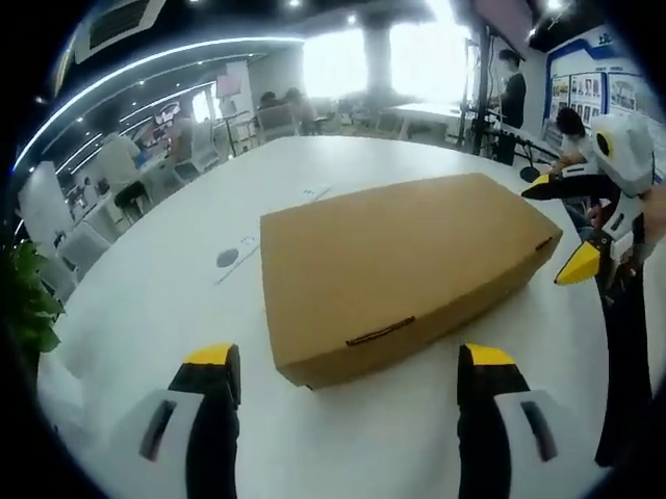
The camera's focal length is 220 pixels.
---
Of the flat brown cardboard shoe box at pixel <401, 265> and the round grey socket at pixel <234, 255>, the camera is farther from the round grey socket.
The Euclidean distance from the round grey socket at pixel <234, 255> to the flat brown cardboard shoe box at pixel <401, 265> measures 26.8 cm.
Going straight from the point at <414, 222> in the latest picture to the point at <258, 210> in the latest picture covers 32.9 cm.
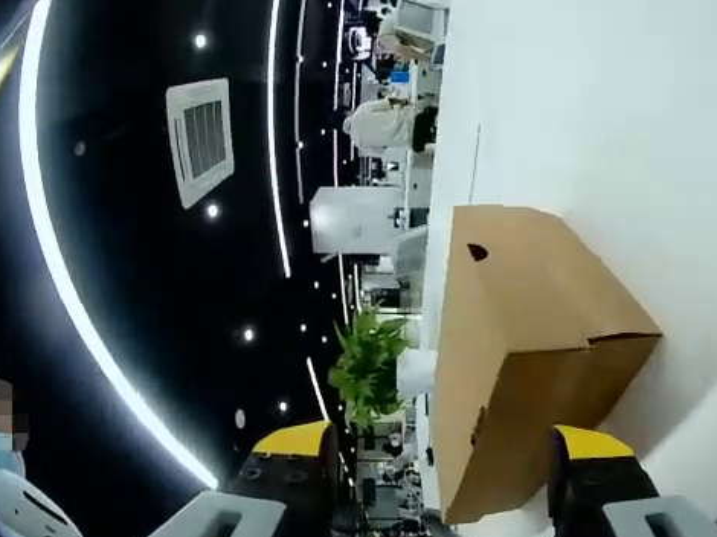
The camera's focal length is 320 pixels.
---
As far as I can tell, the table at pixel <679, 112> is 8.6 cm from the camera.
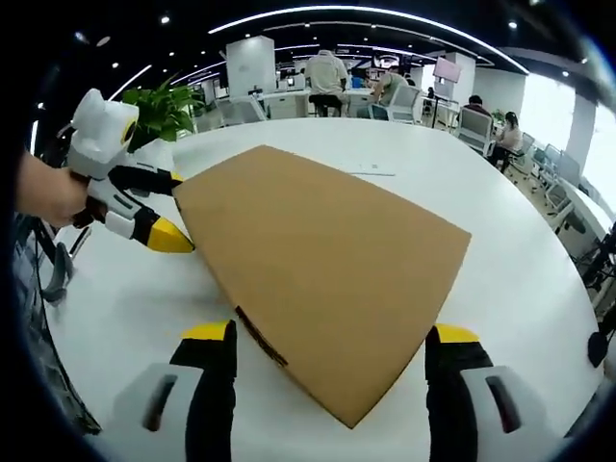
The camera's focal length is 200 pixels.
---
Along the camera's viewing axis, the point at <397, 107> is 198.6 cm out.
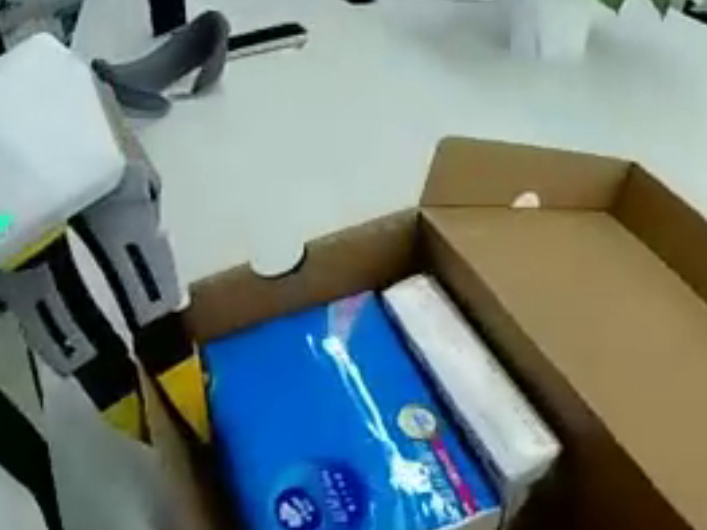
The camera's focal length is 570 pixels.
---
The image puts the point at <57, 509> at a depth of 27.4 cm.
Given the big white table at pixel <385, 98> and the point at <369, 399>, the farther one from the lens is the big white table at pixel <385, 98>.
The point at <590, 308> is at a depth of 24.8 cm.
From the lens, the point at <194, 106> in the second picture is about 210.8 cm away.
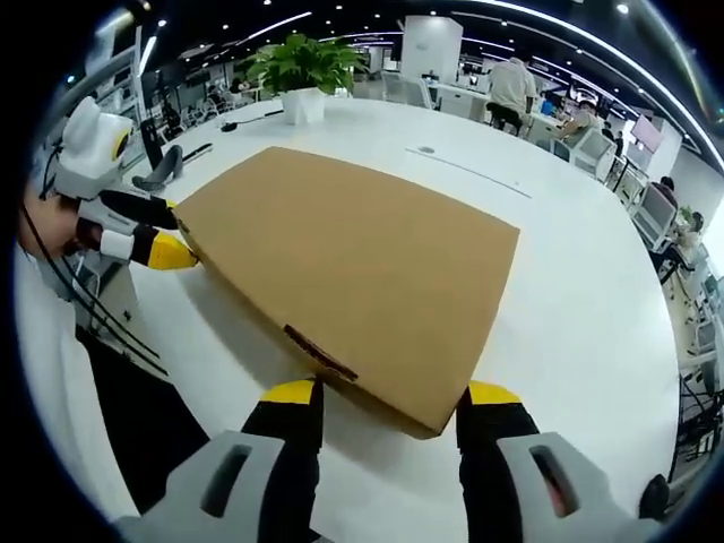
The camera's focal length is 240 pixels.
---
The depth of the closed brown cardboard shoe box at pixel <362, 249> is 13.3 cm.
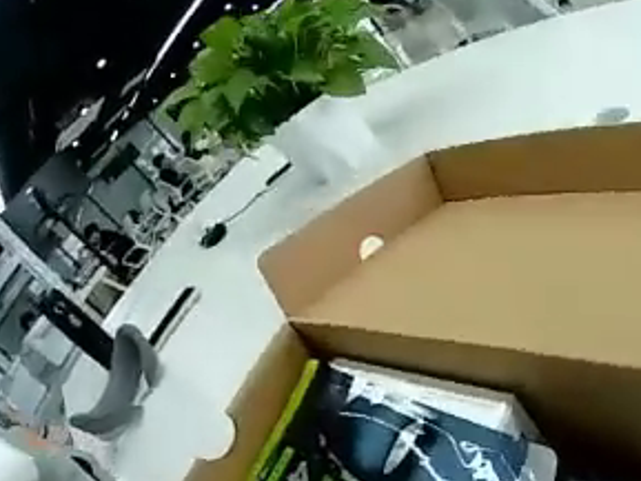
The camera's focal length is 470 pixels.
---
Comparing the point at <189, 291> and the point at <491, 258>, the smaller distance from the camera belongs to the point at <491, 258>.
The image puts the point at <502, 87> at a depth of 63.9 cm.
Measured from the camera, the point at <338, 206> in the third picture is 15.1 cm away.
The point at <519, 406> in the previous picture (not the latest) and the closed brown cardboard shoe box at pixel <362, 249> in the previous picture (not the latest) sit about 11.3 cm from each other.
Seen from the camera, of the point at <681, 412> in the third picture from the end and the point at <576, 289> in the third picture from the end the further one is the point at <576, 289> in the third picture from the end.
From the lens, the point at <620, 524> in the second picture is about 3.3 cm away.
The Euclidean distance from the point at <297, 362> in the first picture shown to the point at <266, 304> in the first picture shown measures 4.4 cm.
